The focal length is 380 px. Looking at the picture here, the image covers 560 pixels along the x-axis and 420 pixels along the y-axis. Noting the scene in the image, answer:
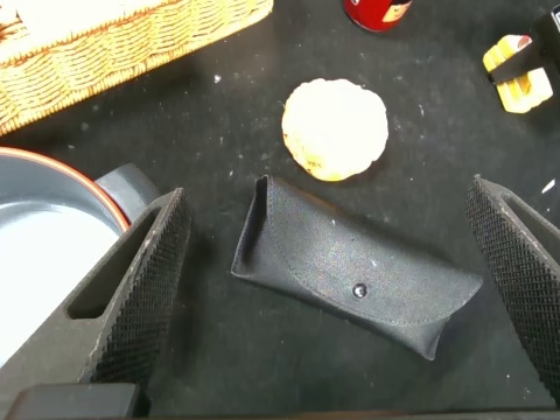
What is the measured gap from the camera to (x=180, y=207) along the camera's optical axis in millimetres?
107

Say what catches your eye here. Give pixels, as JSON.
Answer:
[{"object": "black glasses case", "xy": [352, 274]}]

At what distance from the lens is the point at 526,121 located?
0.356 metres

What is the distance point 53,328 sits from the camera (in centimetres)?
6.9

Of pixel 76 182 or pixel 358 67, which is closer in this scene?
pixel 76 182

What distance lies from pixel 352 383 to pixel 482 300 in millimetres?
128

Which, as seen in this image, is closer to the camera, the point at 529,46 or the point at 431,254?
the point at 431,254

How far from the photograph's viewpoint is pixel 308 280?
24.4 centimetres

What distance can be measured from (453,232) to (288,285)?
0.500ft

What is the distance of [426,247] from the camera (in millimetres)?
298

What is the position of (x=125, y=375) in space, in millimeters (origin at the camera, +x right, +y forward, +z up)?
(-30, 74, -32)

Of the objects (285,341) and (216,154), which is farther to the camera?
(216,154)

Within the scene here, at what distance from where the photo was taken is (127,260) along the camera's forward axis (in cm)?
8.7

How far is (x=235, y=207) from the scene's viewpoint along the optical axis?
27.4cm

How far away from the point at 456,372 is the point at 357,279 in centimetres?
11.7

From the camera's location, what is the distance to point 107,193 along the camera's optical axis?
202 mm

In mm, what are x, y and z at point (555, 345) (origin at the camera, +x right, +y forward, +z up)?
(60, 79, -30)

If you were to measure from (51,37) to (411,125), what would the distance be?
0.874 feet
